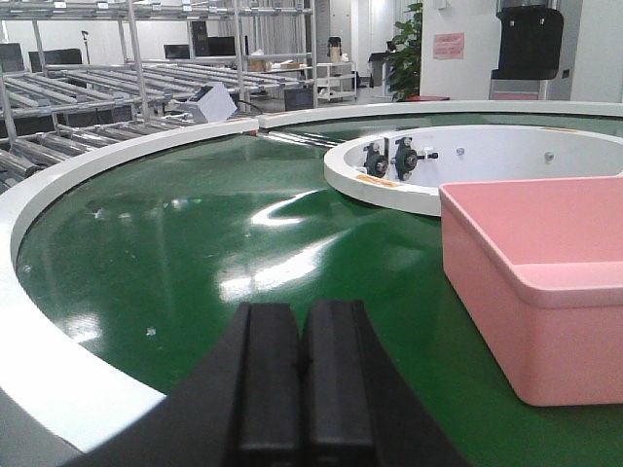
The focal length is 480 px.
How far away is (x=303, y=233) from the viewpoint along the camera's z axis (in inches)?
26.00

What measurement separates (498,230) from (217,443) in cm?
51.3

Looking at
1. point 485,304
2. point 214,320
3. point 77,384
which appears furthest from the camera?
point 214,320

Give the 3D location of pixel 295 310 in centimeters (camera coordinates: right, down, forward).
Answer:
(-0.6, 9.8, 47.2)

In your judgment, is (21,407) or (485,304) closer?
(21,407)

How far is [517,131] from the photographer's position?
1.13m

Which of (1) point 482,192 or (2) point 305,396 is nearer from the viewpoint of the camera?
(2) point 305,396

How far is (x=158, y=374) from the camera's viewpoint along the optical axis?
0.39 meters

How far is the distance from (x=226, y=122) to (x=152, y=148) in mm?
288

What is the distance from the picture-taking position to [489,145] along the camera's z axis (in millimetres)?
1160

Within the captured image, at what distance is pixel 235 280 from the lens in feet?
1.76

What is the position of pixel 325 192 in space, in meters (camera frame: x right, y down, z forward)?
(0.042, -0.032, 0.833)

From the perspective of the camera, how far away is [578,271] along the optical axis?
52.1 centimetres

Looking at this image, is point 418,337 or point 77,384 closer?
point 77,384

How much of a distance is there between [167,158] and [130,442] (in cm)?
112.0

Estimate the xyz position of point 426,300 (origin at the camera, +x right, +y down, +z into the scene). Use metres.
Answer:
(0.124, 0.089, 0.479)

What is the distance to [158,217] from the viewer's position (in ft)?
2.44

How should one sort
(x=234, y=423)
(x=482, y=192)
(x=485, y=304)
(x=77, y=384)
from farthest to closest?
(x=482, y=192) → (x=485, y=304) → (x=77, y=384) → (x=234, y=423)

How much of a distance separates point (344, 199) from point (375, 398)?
70.7 cm

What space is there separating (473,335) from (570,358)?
110mm

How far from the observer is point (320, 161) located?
41.11 inches

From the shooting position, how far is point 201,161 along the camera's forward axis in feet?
3.55

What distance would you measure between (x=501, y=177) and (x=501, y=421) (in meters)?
0.93
